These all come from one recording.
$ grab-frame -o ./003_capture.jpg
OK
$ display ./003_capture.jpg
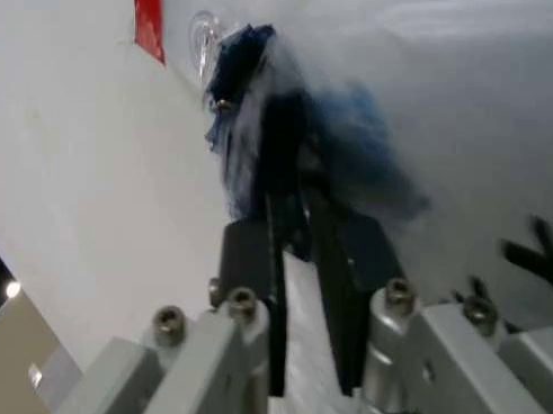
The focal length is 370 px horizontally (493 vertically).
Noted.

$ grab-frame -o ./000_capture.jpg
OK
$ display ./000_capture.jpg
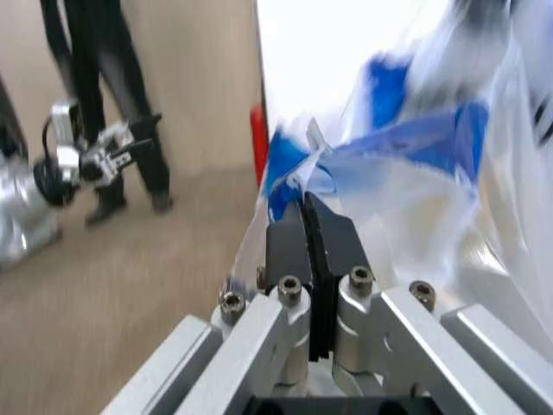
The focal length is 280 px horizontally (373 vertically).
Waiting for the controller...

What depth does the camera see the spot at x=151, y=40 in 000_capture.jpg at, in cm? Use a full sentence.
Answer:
The spot at x=151, y=40 in 000_capture.jpg appears at a camera distance of 183.5 cm.
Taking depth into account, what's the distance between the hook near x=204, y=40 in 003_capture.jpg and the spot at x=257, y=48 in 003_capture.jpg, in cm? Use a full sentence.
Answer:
Between the hook near x=204, y=40 in 003_capture.jpg and the spot at x=257, y=48 in 003_capture.jpg, the distance is 4.9 cm.
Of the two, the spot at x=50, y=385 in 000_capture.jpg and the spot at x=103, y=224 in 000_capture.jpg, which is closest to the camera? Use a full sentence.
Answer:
The spot at x=50, y=385 in 000_capture.jpg and the spot at x=103, y=224 in 000_capture.jpg differ in depth, and the closer of them is the spot at x=50, y=385 in 000_capture.jpg.
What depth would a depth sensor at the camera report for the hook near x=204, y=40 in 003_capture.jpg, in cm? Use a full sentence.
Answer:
The hook near x=204, y=40 in 003_capture.jpg appears at a camera distance of 18.6 cm.
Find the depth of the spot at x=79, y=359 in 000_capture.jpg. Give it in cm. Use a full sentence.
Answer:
The distance from the camera to the spot at x=79, y=359 in 000_capture.jpg is 79.9 cm.
